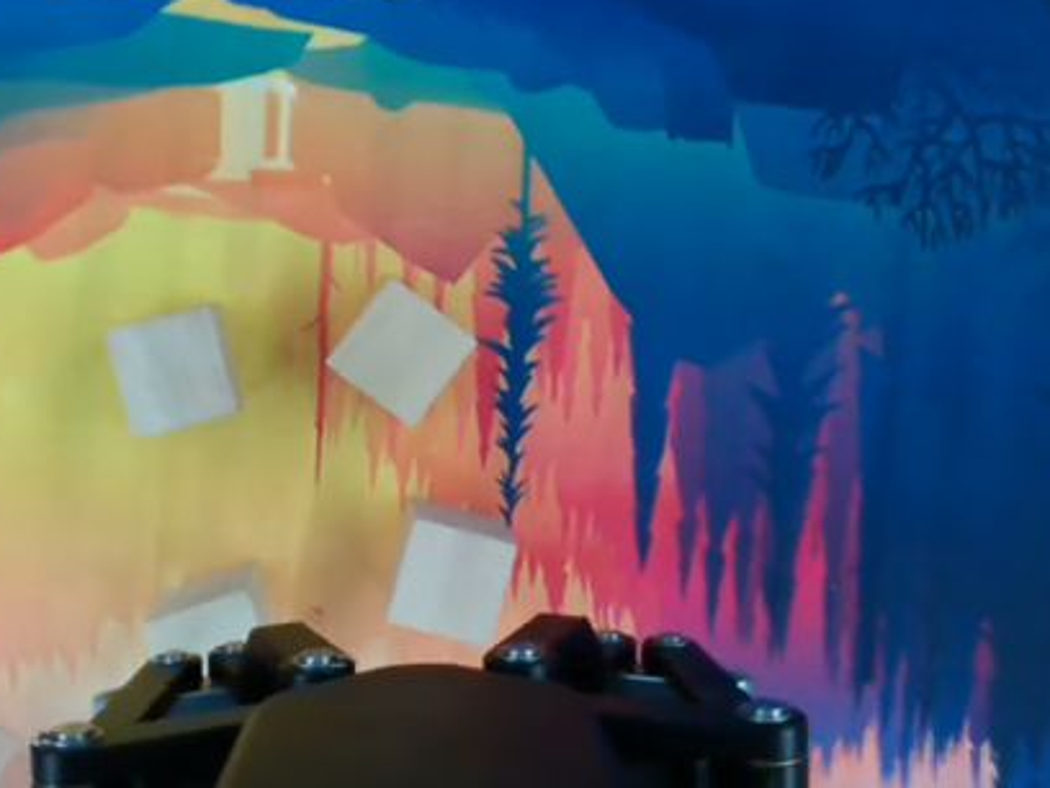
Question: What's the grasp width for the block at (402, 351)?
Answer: 30 mm

